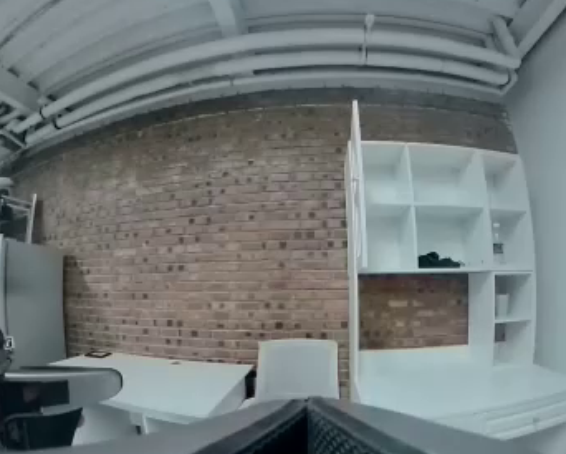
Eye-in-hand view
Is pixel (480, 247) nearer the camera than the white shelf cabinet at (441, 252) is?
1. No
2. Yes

2

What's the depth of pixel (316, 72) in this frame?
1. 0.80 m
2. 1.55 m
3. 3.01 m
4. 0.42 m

2

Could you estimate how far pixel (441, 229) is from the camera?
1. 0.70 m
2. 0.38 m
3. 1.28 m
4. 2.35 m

3

